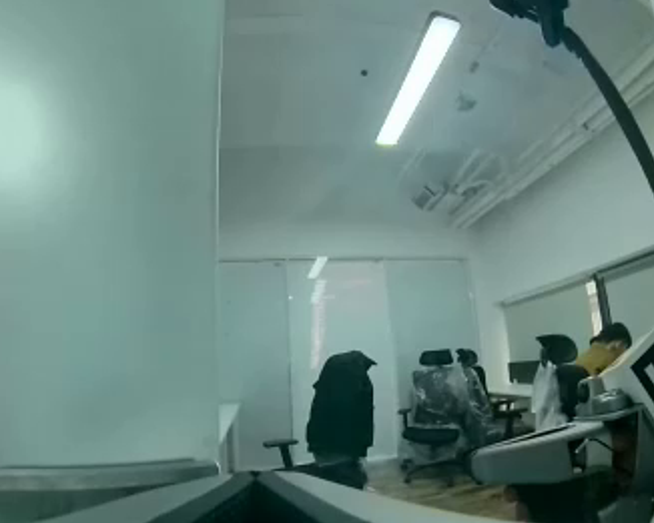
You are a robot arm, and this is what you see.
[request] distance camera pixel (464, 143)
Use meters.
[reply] 3.49 meters
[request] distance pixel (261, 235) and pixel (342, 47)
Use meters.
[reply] 1.96 meters
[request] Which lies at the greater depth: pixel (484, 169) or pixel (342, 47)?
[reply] Pixel (484, 169)
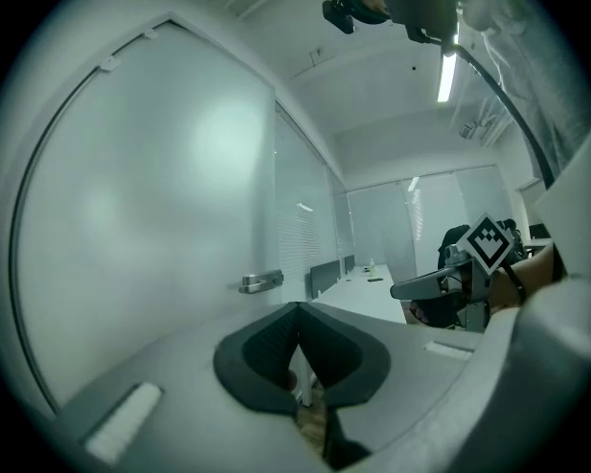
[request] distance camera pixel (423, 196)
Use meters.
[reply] 1.98 meters
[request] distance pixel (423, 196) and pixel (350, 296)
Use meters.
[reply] 2.41 meters
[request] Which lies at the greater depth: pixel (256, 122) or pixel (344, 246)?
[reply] Pixel (344, 246)
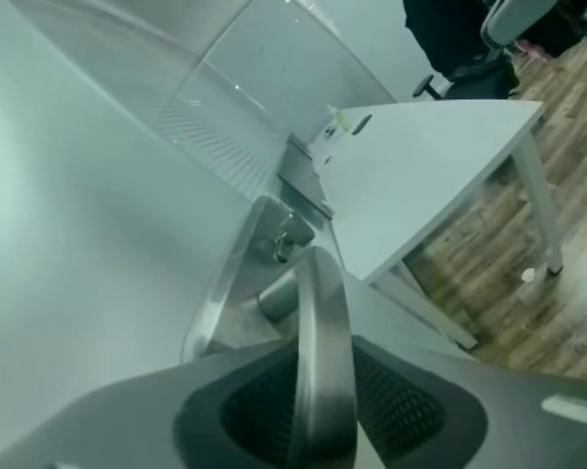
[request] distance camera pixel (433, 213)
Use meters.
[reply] 0.39 meters
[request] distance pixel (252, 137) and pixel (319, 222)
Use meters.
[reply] 0.55 meters
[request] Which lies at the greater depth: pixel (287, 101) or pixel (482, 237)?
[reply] Pixel (287, 101)
